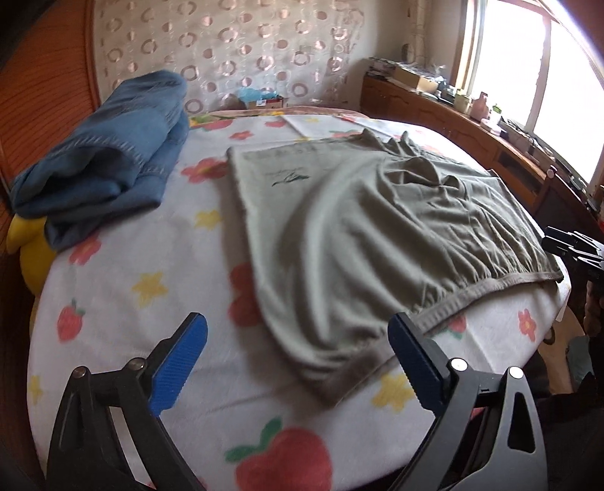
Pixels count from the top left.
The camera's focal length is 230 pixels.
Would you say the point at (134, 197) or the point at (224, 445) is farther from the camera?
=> the point at (134, 197)
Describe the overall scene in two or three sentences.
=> A grey-green garment is spread out on a bed, with folded blue denim beside it. The two fingers of a gripper reach in from the bottom of the view. Behind the bed are a patterned hanging curtain, and a long wooden cabinet cluttered with items beneath a bright window.
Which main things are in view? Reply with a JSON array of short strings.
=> ["bed", "patterned bed cover", "grey-green garment", "folded denim", "gripper fingers", "wooden cabinet", "window", "hanging curtain"]
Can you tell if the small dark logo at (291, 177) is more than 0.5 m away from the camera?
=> no
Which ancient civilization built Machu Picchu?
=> The Inca
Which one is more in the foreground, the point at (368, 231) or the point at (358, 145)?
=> the point at (368, 231)
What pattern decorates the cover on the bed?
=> Strawberries, stars and flowers
